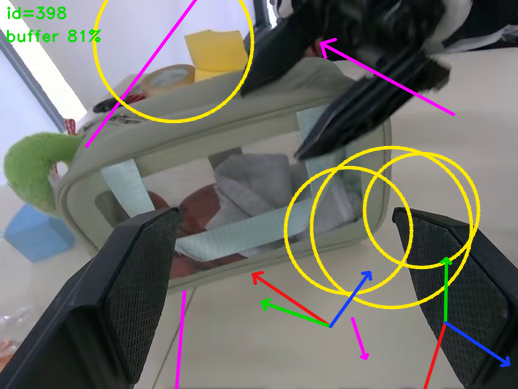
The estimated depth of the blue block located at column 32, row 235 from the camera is 35.8cm.
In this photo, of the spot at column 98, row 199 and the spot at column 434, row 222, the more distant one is the spot at column 98, row 199.
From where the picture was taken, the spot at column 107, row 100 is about 62.4cm away.
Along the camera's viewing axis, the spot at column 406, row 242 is 9.4cm out.
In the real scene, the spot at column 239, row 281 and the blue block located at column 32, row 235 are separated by 24.7cm, point to point.
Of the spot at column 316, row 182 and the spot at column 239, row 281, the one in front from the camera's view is the spot at column 316, row 182.
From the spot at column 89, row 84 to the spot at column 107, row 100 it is 24.6cm.
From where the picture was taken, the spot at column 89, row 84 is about 80.7cm away.
